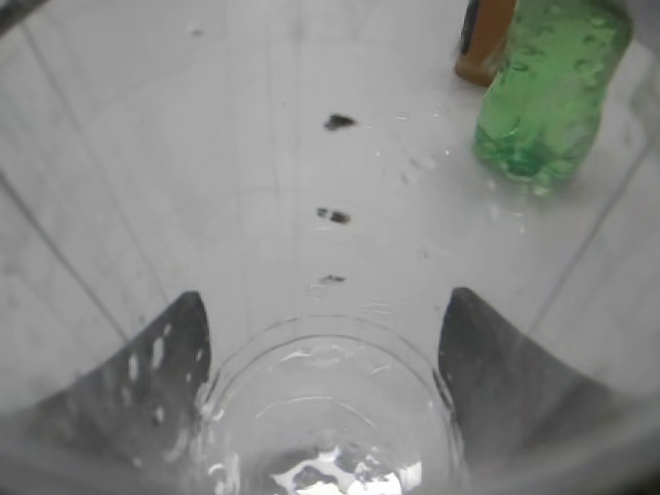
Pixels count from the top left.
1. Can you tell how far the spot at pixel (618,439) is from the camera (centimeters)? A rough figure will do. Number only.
7
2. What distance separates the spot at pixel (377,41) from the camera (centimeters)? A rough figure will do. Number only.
34
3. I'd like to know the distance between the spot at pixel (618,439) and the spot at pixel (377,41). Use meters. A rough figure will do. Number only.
0.31
